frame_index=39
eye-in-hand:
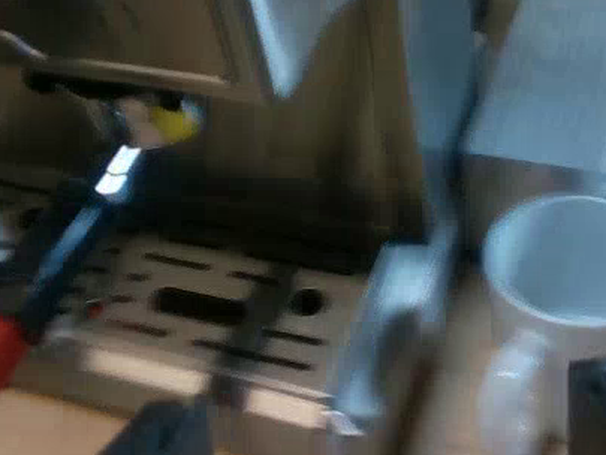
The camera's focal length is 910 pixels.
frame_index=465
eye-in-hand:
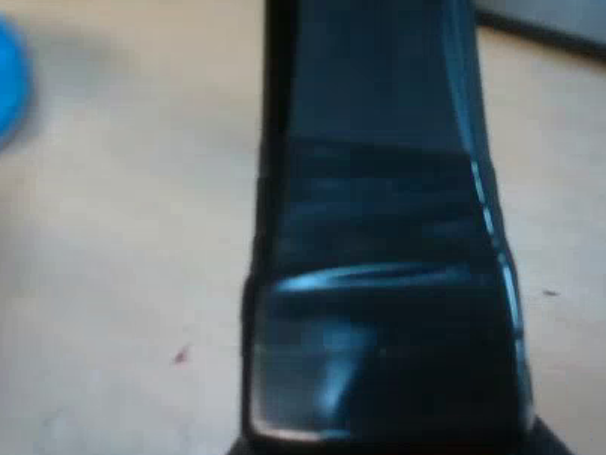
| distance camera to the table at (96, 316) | 0.267 meters |
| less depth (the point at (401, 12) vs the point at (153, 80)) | the point at (401, 12) |
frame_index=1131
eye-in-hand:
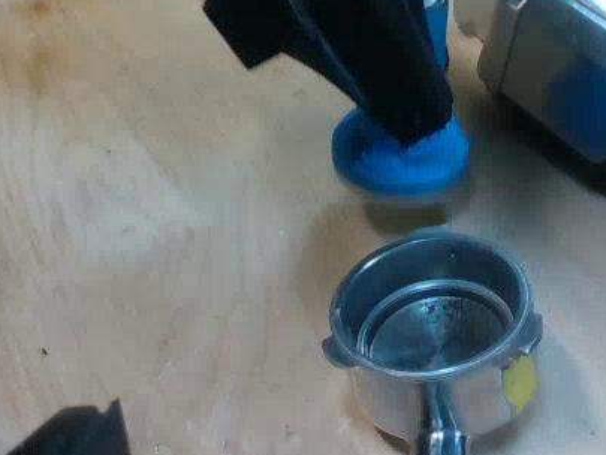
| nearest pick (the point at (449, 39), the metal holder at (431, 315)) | the metal holder at (431, 315) |
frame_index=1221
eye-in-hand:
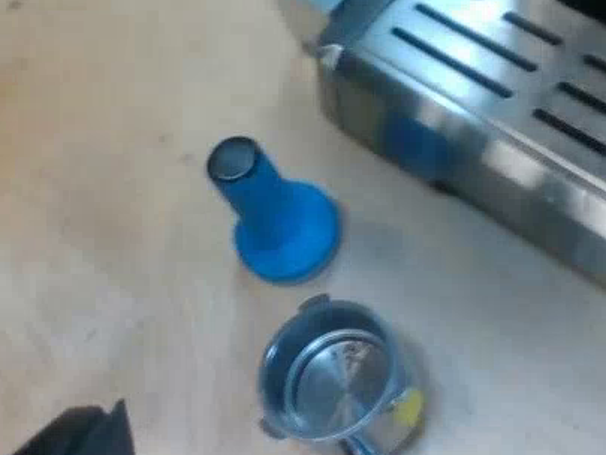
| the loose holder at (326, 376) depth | 0.373 meters |
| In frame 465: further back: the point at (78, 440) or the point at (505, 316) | the point at (78, 440) |
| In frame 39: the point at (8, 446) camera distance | 0.511 meters |
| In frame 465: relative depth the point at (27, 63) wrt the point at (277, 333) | 0.207 meters |
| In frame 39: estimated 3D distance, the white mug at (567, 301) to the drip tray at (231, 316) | 0.178 meters |
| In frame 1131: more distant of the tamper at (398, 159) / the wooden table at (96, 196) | the wooden table |
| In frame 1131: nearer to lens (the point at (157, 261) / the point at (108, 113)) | the point at (157, 261) |
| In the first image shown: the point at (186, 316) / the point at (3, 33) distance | 0.193 meters |
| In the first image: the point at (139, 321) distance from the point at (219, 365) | 0.057 meters |
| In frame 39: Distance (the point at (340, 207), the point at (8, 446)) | 0.223 meters |
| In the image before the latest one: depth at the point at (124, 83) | 0.434 meters |
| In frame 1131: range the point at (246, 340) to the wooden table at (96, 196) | 0.105 meters |
